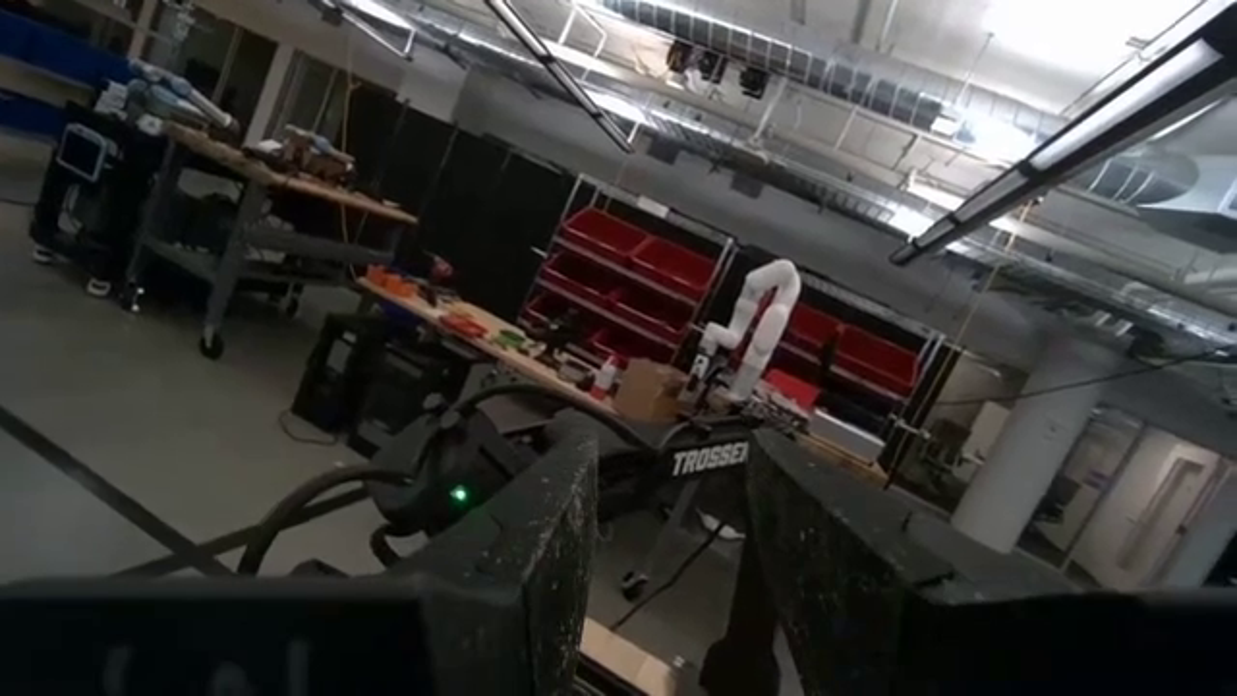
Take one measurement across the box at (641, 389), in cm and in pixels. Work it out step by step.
Real size ≈ 27.4 cm
Endpoints: (621, 384), (677, 399)
Apparent size = sqrt((677 - 621)^2 + (399 - 384)^2) = 58 px
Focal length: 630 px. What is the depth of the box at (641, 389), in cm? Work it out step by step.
Distance = focal length * real size / apparent size = 630 * 27.4 / 58 = 297.6 cm
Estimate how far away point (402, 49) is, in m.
5.047
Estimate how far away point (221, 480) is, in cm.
233.2
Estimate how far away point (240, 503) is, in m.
2.250
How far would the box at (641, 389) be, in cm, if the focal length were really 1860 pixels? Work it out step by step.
Distance = focal length * real size / apparent size = 1860 * 27.4 / 58 = 878.7 cm
